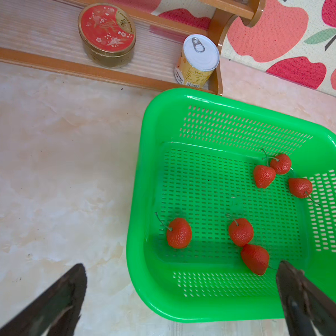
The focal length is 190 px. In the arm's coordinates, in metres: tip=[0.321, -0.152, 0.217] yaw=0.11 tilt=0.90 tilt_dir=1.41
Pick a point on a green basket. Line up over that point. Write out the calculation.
Green basket: at (146, 163)
Going straight down, the gripper lands at: (146, 258)
Error right in the picture ≈ -0.006 m
Error up in the picture ≈ 0.096 m
Picture right, in the arm's axes = (cos(yaw), sin(yaw)) = (cos(0.11), sin(0.11)) = (0.994, 0.110)
Picture up, in the arm's axes = (-sin(yaw), cos(yaw)) = (-0.110, 0.994)
Move = error right · picture right + error up · picture up = -0.006 · (0.994, 0.110) + 0.096 · (-0.110, 0.994) = (-0.017, 0.095) m
Target = tip + move = (0.321, -0.152) + (-0.017, 0.095) = (0.304, -0.057) m
Length of the move = √((-0.017)² + 0.095²) = 0.097 m
Lined up already (within 0.02 m)? 0.097 ≥ 0.02, so no
